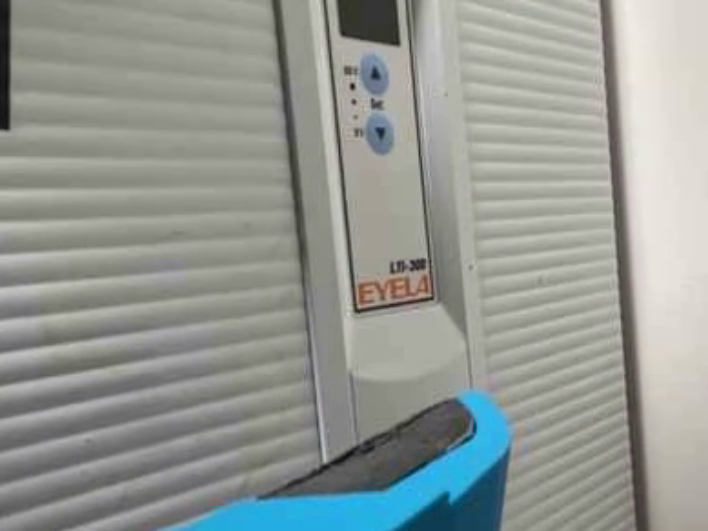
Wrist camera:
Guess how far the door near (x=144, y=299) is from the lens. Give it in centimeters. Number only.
12.4
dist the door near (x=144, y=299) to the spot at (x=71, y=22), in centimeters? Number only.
4.1
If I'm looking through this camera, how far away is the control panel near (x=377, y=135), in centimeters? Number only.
14.9
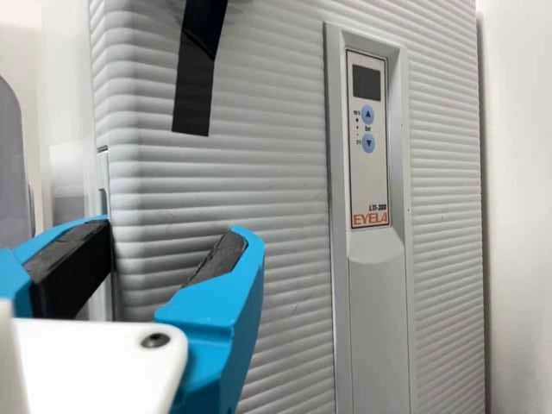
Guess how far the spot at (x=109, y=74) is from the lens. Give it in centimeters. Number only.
10.4
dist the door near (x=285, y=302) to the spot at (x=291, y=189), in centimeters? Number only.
3.8
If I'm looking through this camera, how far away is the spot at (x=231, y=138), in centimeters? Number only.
11.9
